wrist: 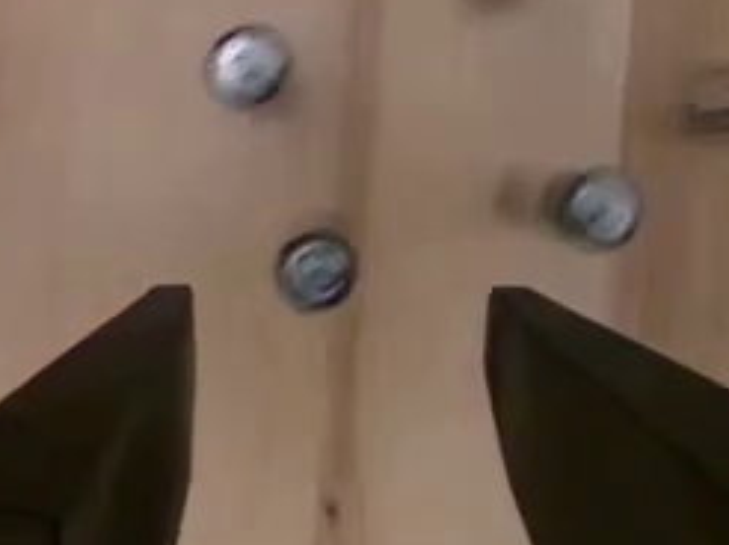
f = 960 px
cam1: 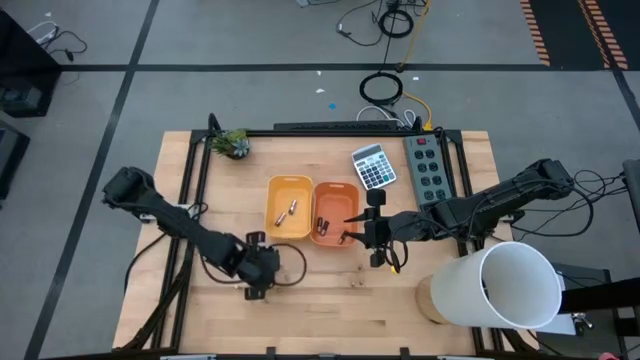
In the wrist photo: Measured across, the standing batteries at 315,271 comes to 0.6 inches.
